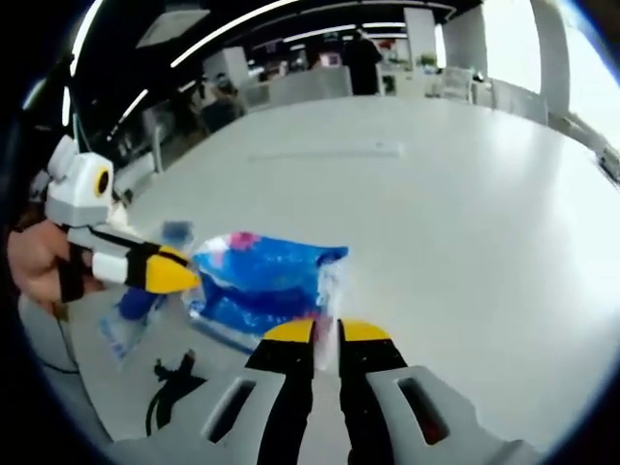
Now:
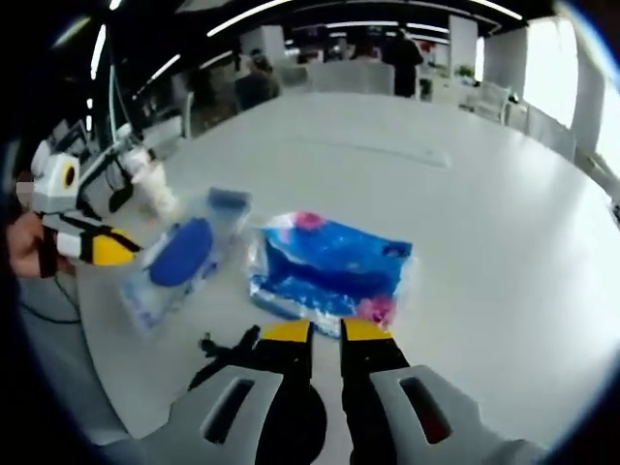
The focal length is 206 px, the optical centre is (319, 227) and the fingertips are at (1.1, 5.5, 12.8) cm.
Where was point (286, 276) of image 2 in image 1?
[219, 300]
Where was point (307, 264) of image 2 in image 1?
[233, 287]
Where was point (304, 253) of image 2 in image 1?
[233, 275]
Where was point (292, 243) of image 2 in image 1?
[223, 266]
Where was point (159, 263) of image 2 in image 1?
[126, 299]
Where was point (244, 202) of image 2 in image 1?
[186, 231]
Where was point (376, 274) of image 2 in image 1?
[294, 290]
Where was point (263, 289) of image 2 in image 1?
[201, 315]
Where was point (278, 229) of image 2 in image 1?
[209, 253]
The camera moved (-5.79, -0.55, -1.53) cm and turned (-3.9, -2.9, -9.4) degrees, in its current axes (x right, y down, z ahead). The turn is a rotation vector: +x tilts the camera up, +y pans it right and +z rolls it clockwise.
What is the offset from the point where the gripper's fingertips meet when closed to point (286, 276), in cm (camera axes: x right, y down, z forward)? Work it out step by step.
Match in image 1: (219, 300)
Lens distortion: too large to triangulate
Depth: about 17.7 cm
Right of the camera: about -3.0 cm
Down from the camera: about 4.3 cm
Offset = (right, down, depth) - fingertips = (-3.0, 4.3, 17.7) - (1.1, 5.5, 12.8) = (-4.1, -1.2, 4.9) cm
Between the fingers? no
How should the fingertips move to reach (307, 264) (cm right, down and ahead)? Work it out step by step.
Match in image 1: (233, 287)
Lens distortion: too large to triangulate
Depth: about 16.9 cm
Right of the camera = (x - centre x) * depth / focal length = (307 - 319) * 16.9 / 206 = -1.0 cm
Down from the camera = (y - centre y) * depth / focal length = (264 - 227) * 16.9 / 206 = 3.0 cm
Offset = (right, down, depth) - fingertips = (-1.0, 3.0, 16.9) - (1.1, 5.5, 12.8) = (-2.1, -2.5, 4.1) cm
Between the fingers? no
